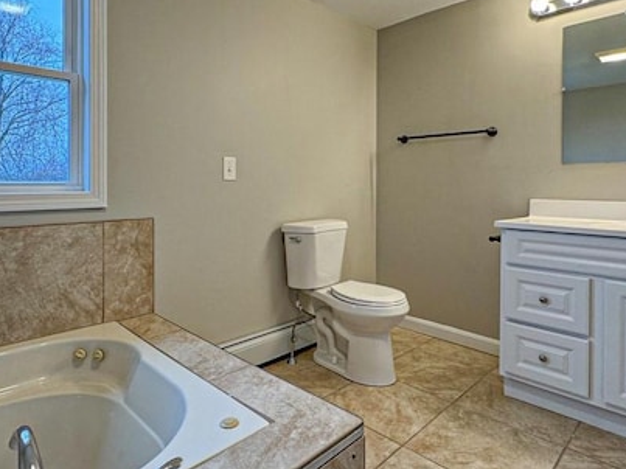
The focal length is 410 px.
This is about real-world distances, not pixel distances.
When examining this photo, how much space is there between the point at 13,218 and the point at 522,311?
2.18 meters

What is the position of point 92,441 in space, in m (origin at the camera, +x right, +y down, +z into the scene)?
(-0.74, 0.68, 1.38)

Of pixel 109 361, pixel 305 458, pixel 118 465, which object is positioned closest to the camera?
pixel 305 458

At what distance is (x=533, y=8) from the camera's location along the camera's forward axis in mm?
2179

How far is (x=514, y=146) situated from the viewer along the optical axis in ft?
7.75

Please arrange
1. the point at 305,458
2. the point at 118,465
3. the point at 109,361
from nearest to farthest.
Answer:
the point at 305,458, the point at 118,465, the point at 109,361

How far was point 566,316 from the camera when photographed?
6.15 feet

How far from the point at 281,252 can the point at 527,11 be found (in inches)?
75.7

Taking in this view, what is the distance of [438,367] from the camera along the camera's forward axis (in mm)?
2413

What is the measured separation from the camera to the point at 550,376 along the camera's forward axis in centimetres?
194

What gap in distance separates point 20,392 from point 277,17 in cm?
210

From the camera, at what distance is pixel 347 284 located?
2.36m

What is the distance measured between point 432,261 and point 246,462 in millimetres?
2092

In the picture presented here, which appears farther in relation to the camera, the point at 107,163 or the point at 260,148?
the point at 260,148

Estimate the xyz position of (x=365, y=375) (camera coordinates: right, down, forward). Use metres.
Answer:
(0.26, 0.71, 2.19)

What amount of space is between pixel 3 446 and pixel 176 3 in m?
1.83

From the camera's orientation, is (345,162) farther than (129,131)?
Yes

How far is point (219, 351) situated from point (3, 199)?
3.09 feet

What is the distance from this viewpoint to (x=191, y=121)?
1.89m

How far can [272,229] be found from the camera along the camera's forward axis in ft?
7.66

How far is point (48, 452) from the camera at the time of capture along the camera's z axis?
1330 millimetres

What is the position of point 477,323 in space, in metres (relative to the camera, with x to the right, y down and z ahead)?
(0.99, 0.52, 2.61)

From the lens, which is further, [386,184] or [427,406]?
[386,184]
